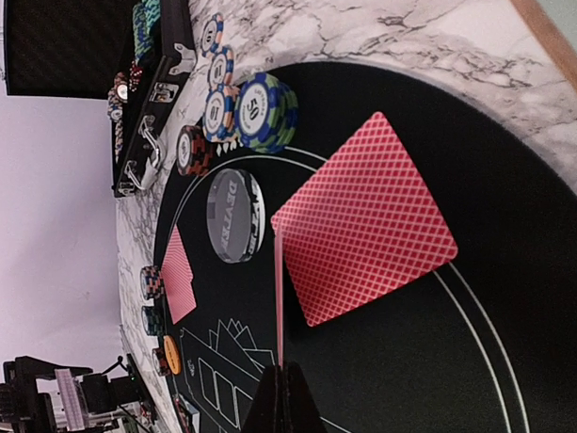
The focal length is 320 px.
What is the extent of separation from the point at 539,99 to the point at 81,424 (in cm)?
38.4

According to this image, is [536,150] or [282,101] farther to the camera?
[282,101]

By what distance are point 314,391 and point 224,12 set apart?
280 mm

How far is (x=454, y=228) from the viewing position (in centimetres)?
10.0

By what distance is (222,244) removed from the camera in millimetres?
211

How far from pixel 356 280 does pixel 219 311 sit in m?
0.143

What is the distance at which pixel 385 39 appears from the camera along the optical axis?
118 millimetres

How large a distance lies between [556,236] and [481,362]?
0.048m

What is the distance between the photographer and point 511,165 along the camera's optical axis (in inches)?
3.26

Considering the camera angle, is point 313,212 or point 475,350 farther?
point 313,212

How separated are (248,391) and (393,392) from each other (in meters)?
0.132

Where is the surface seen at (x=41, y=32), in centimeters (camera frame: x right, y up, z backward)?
(-36.7, 27.6, -33.3)

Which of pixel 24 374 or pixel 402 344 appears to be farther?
pixel 24 374

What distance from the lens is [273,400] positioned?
0.236ft

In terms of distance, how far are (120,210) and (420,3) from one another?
2.114 ft

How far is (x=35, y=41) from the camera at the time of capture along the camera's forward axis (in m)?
0.341

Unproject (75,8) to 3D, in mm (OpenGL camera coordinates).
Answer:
(-301, 296, -327)

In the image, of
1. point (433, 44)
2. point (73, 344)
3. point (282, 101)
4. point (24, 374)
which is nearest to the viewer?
point (433, 44)

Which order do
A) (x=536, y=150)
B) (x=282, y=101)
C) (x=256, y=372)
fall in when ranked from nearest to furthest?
1. (x=536, y=150)
2. (x=282, y=101)
3. (x=256, y=372)

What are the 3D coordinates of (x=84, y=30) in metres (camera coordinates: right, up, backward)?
(-0.309, 0.284, -0.370)

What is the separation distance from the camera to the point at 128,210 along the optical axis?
1.750 ft

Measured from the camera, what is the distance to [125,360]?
0.751m

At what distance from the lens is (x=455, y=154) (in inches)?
3.87
